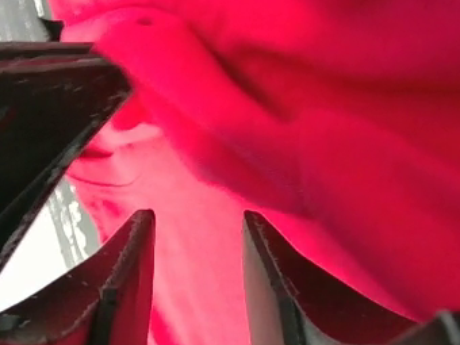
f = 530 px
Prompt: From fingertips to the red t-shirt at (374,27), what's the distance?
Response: 0.076 metres

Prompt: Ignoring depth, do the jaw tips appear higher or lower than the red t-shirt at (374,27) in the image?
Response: lower

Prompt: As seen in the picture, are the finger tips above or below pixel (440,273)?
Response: above

